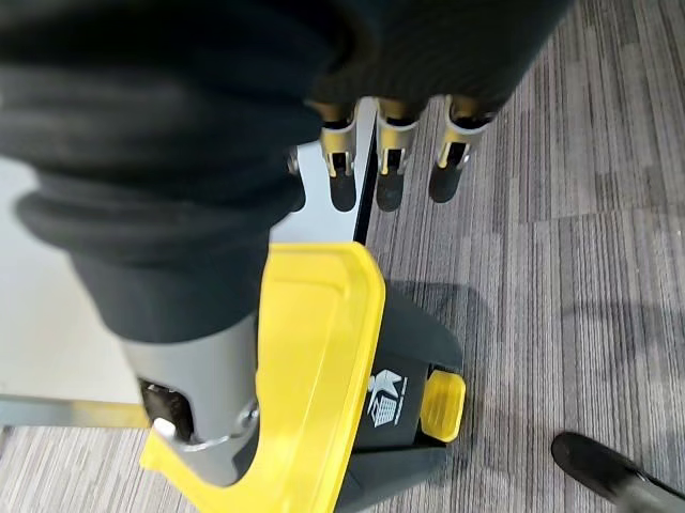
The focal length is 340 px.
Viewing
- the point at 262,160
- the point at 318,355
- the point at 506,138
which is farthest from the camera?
the point at 506,138

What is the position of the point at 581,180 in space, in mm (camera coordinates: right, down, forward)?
(469, -169, 622)

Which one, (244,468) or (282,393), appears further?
(282,393)

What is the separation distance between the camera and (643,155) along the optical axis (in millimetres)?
578

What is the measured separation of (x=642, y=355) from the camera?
0.499 m

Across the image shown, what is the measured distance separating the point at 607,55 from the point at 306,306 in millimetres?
817

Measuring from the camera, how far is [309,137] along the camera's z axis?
0.226 ft

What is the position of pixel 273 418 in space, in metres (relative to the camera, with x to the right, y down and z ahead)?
(-0.048, 0.133, 0.306)

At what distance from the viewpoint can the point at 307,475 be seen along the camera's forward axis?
0.882 ft

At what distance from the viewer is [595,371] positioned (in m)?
0.523

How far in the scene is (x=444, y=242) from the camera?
73.5 centimetres

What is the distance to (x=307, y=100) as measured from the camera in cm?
6.8

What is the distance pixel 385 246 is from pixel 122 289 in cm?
78.6

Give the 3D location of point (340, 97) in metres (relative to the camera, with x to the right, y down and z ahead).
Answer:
(0.003, -0.039, 0.077)

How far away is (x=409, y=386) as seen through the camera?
0.465 metres

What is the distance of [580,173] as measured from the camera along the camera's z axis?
62.7 centimetres

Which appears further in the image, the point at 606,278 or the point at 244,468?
the point at 606,278

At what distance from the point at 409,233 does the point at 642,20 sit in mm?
608

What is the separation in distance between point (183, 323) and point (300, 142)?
4.3cm

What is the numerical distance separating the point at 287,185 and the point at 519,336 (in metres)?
0.644

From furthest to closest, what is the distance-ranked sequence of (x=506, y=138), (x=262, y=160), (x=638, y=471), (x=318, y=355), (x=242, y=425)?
(x=506, y=138)
(x=638, y=471)
(x=318, y=355)
(x=242, y=425)
(x=262, y=160)

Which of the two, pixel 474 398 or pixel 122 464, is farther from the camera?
pixel 122 464

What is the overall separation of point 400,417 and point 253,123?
0.461 m
